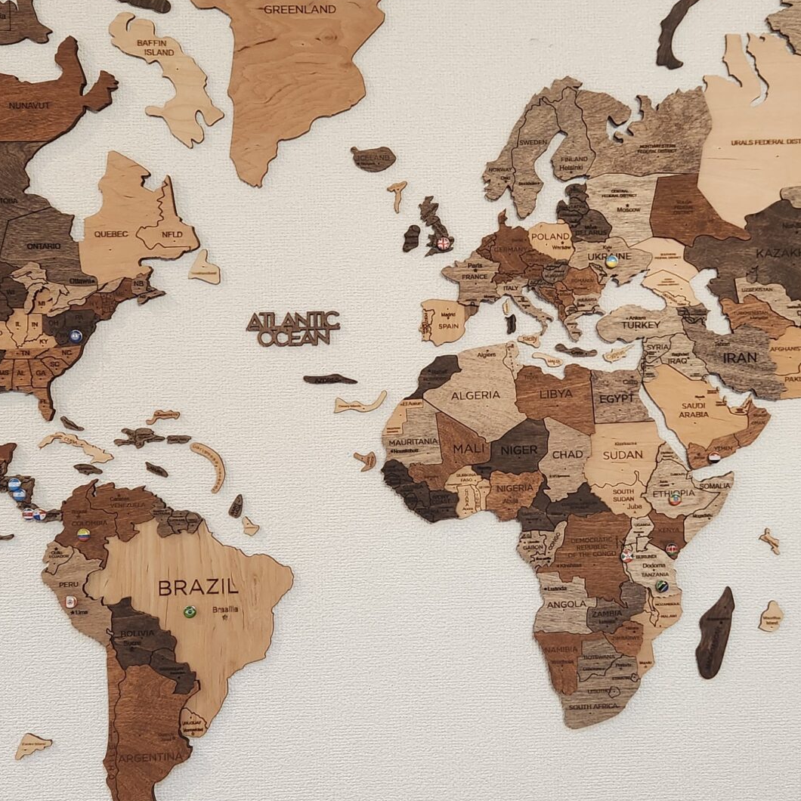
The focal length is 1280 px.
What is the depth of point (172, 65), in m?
1.103
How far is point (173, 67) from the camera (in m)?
1.103
